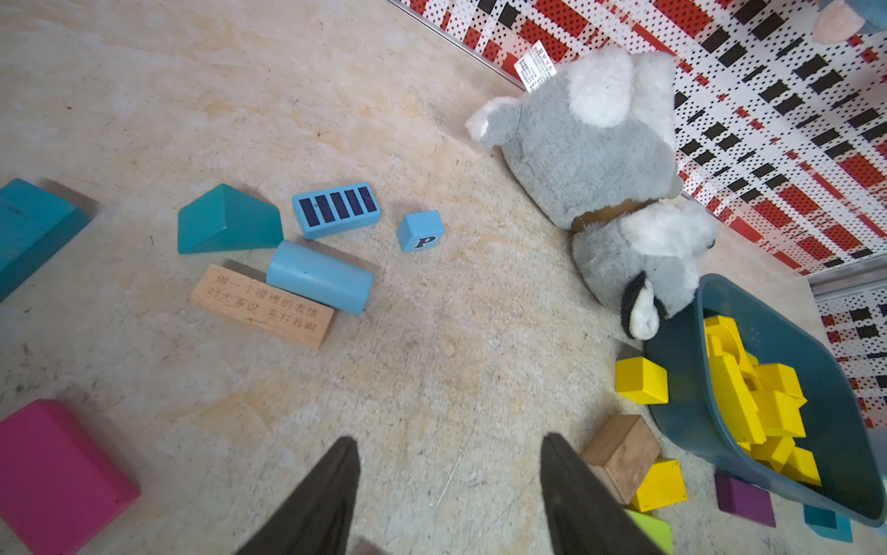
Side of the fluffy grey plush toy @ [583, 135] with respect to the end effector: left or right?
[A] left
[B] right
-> [B] right
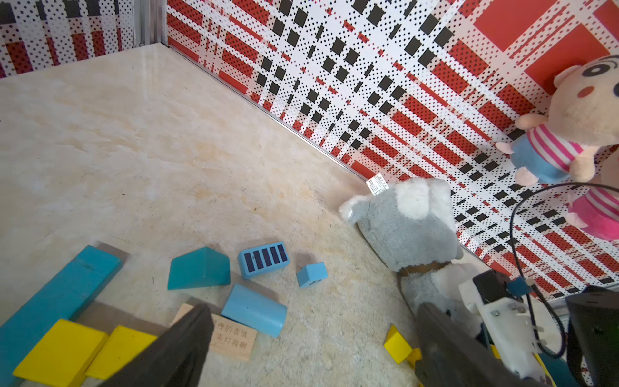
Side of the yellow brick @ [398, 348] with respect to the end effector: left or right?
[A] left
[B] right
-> [B] right
